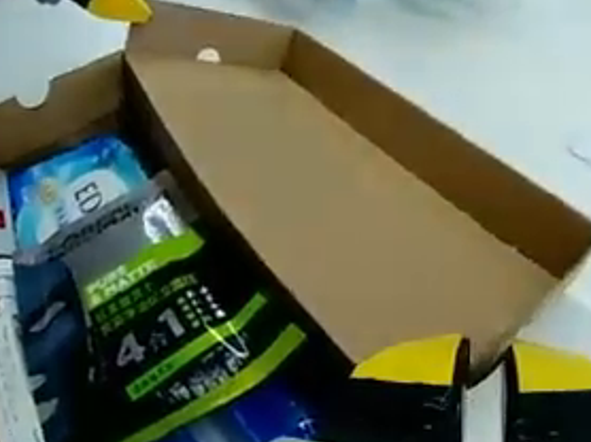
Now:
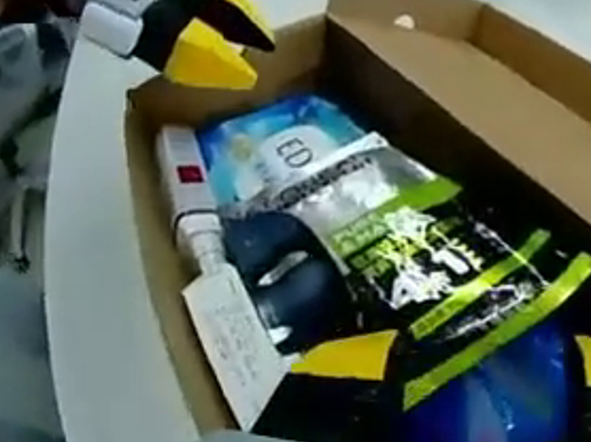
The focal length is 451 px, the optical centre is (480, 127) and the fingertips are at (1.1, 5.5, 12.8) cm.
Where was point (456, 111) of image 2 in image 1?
[198, 159]
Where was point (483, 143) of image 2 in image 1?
[212, 199]
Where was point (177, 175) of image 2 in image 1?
out of view
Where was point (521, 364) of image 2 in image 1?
[228, 430]
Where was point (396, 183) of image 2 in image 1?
[153, 235]
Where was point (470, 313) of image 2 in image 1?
[179, 379]
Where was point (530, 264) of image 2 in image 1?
[241, 332]
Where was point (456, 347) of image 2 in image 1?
[162, 412]
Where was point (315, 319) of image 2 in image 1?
[62, 370]
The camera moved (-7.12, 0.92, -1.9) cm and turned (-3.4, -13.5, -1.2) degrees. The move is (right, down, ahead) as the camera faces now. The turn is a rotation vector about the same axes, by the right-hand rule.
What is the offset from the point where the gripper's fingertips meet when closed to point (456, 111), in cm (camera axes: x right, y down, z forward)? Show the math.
In image 1: (198, 159)
Lens distortion: too large to triangulate
Estimated depth ≈ 21.9 cm
Right of the camera = (x - centre x) · depth / focal length = (456 - 480) · 21.9 / 451 = -1.2 cm
Down from the camera = (y - centre y) · depth / focal length = (111 - 127) · 21.9 / 451 = -0.8 cm
From the fingertips = (right, down, depth) - fingertips = (-1.2, -0.8, 21.9) - (1.1, 5.5, 12.8) = (-2.3, -6.3, 9.1) cm
Is that point where the fingertips would close? no
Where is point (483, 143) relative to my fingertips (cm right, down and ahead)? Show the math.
In image 1: (212, 199)
Lens distortion: too large to triangulate
Estimated depth ≈ 20.1 cm
Right of the camera = (x - centre x) · depth / focal length = (483 - 480) · 20.1 / 451 = 0.1 cm
Down from the camera = (y - centre y) · depth / focal length = (143 - 127) · 20.1 / 451 = 0.7 cm
From the fingertips = (right, down, depth) - fingertips = (0.1, 0.7, 20.1) - (1.1, 5.5, 12.8) = (-1.0, -4.8, 7.3) cm
Is that point where the fingertips would close? no
